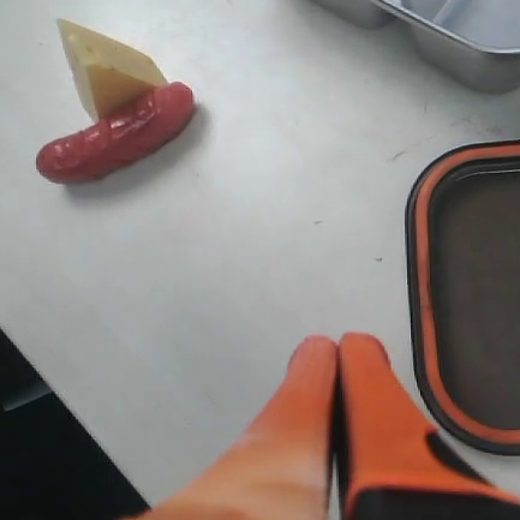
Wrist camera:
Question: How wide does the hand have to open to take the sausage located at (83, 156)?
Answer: roughly 2.8 centimetres

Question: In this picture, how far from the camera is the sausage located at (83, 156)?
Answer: 33.0 centimetres or so.

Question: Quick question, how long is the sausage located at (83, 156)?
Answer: Somewhere around 9.3 centimetres.

